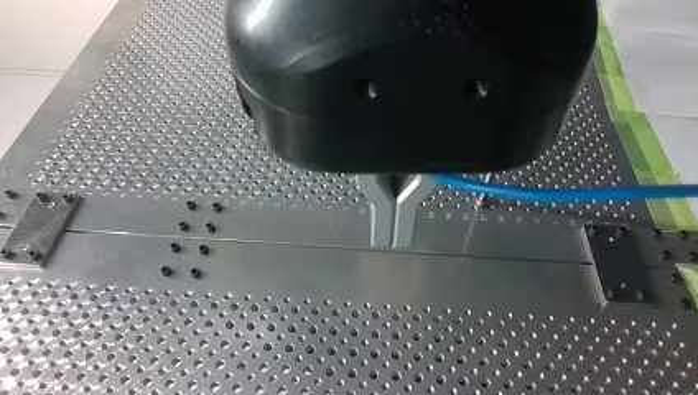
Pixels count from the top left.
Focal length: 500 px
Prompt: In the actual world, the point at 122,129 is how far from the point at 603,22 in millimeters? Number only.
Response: 789

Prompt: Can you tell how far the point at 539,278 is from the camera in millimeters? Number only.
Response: 522

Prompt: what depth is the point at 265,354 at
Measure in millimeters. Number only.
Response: 462

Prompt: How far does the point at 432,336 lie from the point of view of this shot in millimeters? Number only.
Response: 478

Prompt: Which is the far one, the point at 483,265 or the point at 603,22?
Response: point at 603,22

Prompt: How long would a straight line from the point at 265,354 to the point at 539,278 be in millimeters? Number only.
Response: 287

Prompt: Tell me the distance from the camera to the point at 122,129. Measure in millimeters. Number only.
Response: 663

